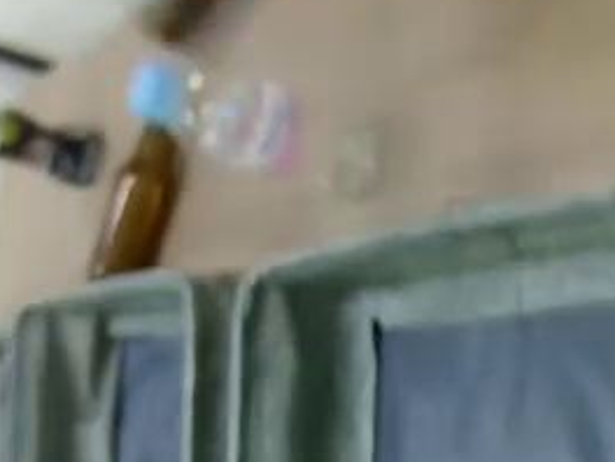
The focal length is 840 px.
does the spot at pixel <506, 325> exceed 30 inches in distance from the camera
Return a boolean.
False

i need the depth for the spot at pixel <54, 89>
43.4 inches

How far is the spot at pixel <506, 325> located from the spot at pixel <89, 337>?
17.3 inches

Depth-wise, the spot at pixel <133, 96> or the spot at pixel <101, 54>: which comes first?
The spot at pixel <133, 96>

Please verify whether the lens is less than 30 inches from the spot at pixel <401, 10>. Return a boolean.
True

Estimate depth: the spot at pixel <539, 159>.
18.0 inches

what is distance of the spot at pixel <89, 337> to the camera
29.5 inches

